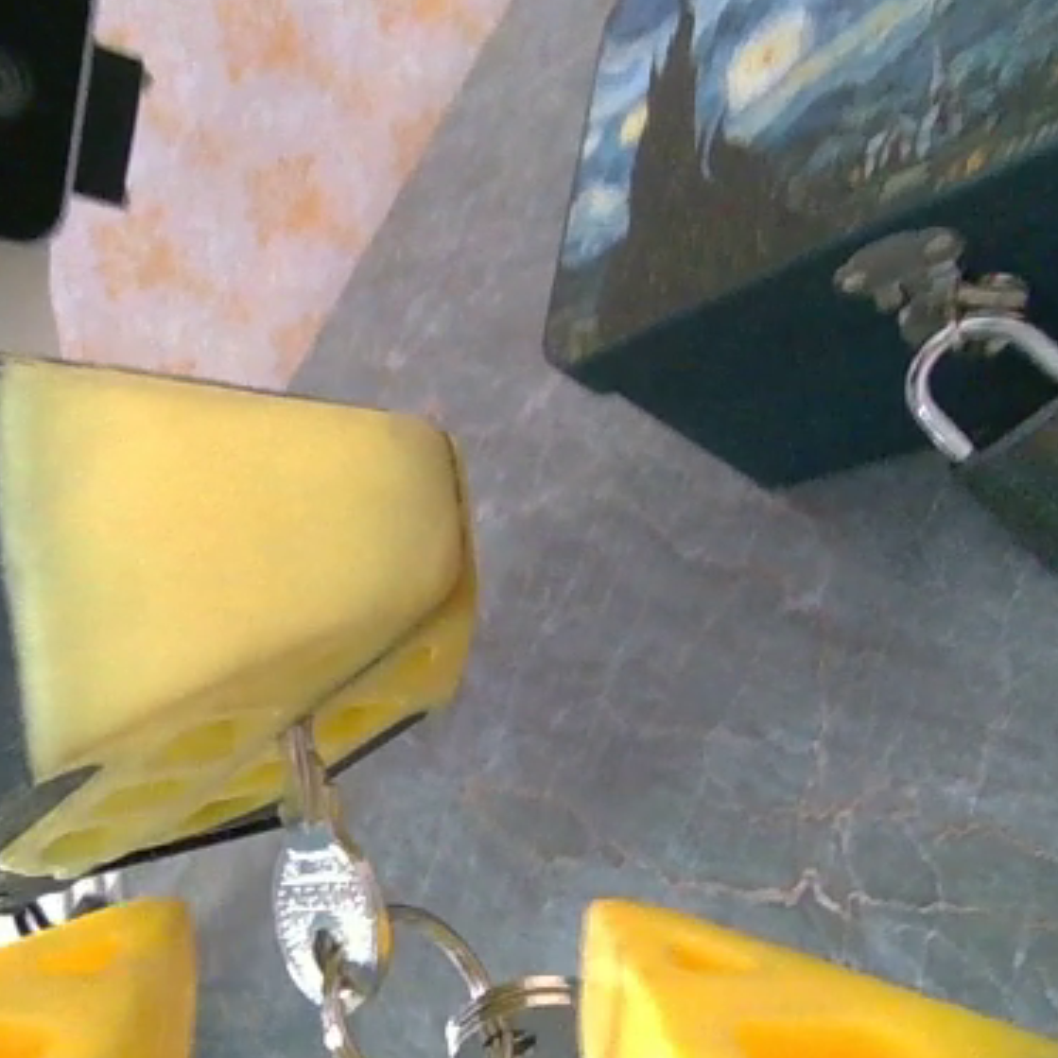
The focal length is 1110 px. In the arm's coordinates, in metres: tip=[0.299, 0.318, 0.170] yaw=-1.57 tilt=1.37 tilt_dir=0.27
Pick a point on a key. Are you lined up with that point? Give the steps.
Key: pixel (324, 892)
Going straight down, the gripper lands at: (393, 952)
Offset right in the image ~ -0.005 m
Offset up in the image ~ 0.006 m
Image right, in the arm's axes = (cos(yaw), sin(yaw)) = (cos(-1.57), sin(-1.57)) = (0.001, -1.000)
Image up, in the arm's axes = (-sin(yaw), cos(yaw)) = (1.000, 0.001)
Move = offset right * image right + offset up * image up = -0.005 * (0.001, -1.000) + 0.006 * (1.000, 0.001) = (0.006, 0.005) m
Target = tip + move = (0.299, 0.318) + (0.006, 0.005) = (0.305, 0.323) m
Distance to move = sqrt(0.006**2 + 0.005**2) = 0.008 m
Lined up (within 0.02 m)? 0.008 < 0.02, so yes
